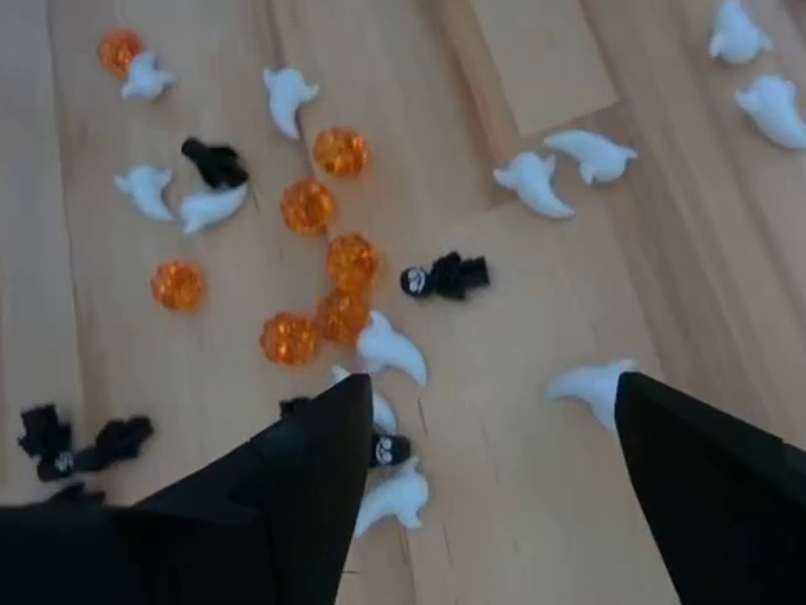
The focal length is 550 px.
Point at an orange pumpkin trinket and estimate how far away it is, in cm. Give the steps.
Location: (341, 150)
Opposite edges: (315, 147), (366, 157)
Size in pixels = sqrt((366 - 315)^2 + (157 - 147)^2) = 52 px
Real size ≈ 2.3 cm
Distance = focal length * real size / size in pixels = 550 * 2.3 / 52 = 24.3 cm
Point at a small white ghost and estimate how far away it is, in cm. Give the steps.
Location: (766, 101)
Opposite edges: (759, 77), (786, 146)
Size in pixels = sqrt((786 - 759)^2 + (146 - 77)^2) = 74 px
Real size ≈ 2.8 cm
Distance = focal length * real size / size in pixels = 550 * 2.8 / 74 = 20.8 cm
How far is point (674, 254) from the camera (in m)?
0.206
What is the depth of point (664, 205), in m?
0.211
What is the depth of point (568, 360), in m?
0.207
